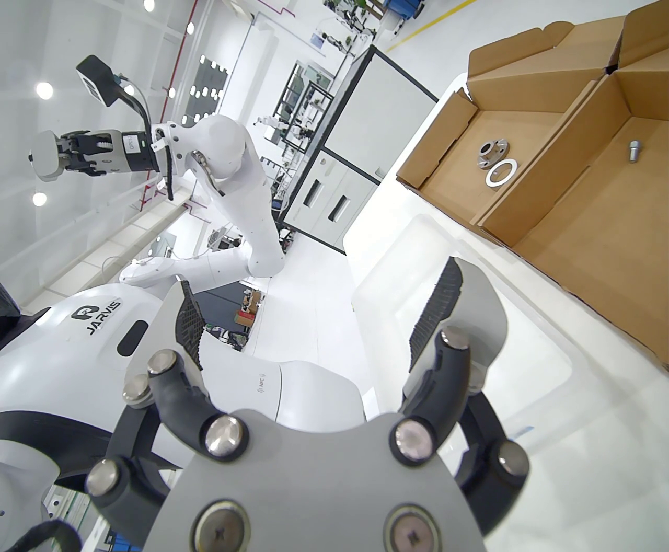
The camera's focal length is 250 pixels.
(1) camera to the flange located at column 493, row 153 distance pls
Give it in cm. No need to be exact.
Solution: 41
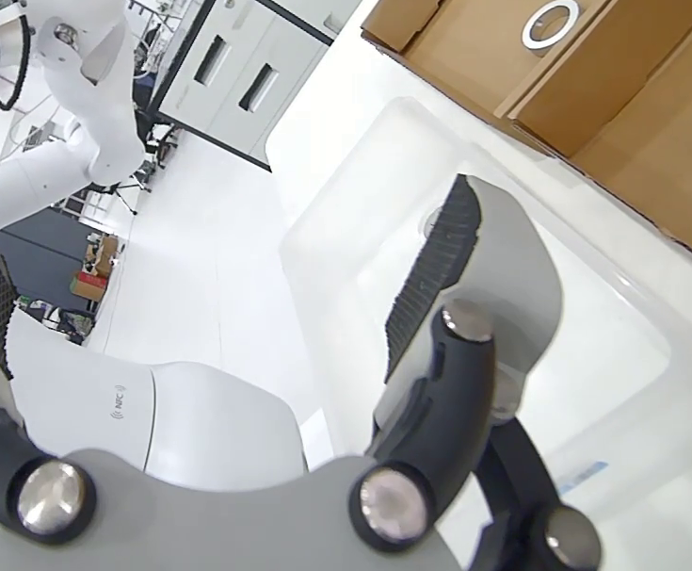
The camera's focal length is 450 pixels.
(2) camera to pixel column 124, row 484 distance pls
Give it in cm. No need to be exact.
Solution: 6
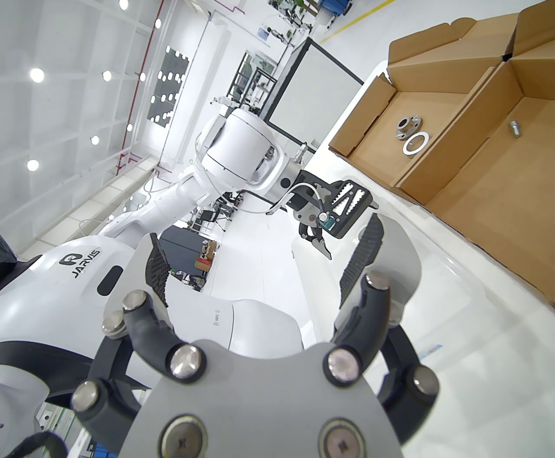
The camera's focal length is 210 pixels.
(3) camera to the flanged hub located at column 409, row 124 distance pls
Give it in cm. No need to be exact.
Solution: 41
